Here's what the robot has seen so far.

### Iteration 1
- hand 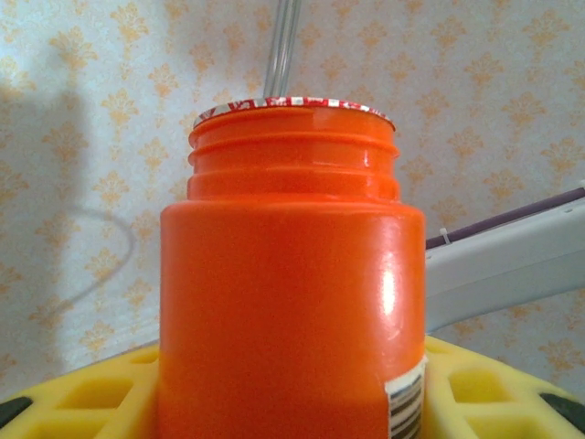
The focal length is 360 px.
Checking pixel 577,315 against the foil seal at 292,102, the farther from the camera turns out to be pixel 577,315.
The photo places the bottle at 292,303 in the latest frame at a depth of 4.9 cm.

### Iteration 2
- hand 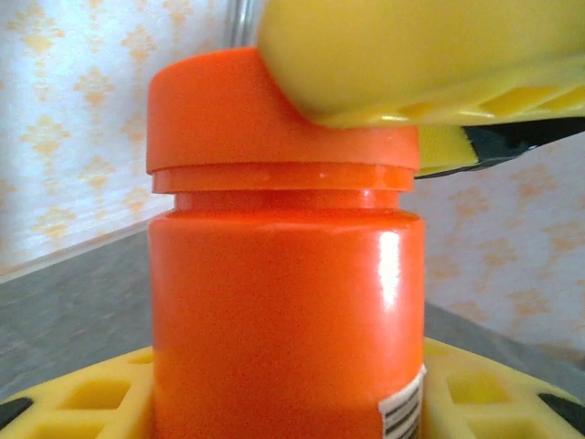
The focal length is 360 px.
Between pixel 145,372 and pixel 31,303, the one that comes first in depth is pixel 145,372.
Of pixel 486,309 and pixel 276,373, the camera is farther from pixel 486,309.
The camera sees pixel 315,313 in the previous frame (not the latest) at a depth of 5.0 cm.
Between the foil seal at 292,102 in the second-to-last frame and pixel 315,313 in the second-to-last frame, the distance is 3.2 cm.
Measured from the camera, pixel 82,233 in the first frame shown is 53.6 cm away.
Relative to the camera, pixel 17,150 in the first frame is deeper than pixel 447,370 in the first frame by 37.9 cm.
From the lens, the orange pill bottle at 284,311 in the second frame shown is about 5.1 cm away.
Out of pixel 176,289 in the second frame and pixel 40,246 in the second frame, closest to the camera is pixel 176,289 in the second frame.
